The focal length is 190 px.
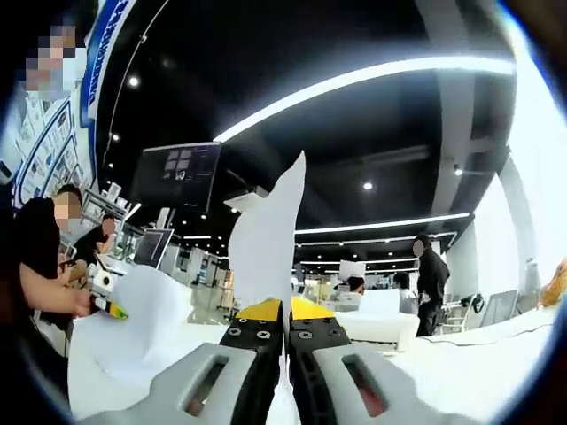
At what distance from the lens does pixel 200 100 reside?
77.17 inches

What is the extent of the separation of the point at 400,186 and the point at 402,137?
1.094 meters

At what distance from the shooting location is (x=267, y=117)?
68.42 inches

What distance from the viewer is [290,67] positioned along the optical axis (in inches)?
61.16

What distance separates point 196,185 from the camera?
0.800 metres

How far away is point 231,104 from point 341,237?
447.3 centimetres

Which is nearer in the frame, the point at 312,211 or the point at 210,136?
the point at 210,136

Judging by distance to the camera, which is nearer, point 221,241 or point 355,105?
point 355,105

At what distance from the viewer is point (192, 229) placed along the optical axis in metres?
5.260

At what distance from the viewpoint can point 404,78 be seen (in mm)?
1311

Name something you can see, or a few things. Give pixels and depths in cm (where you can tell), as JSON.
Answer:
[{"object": "sheet", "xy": [266, 243]}, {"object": "dark screen", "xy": [177, 172], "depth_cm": 81.9}]

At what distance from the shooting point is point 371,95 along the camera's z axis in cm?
167.1

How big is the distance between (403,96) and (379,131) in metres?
0.646

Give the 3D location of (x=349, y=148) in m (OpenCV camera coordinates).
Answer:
(0.948, -0.975, 2.478)

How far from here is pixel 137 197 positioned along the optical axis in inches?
32.21

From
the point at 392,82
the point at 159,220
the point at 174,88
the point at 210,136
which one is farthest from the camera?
the point at 159,220

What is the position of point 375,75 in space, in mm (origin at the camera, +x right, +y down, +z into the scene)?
(740, -1138, 1064)

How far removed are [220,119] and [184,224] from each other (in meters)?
4.119
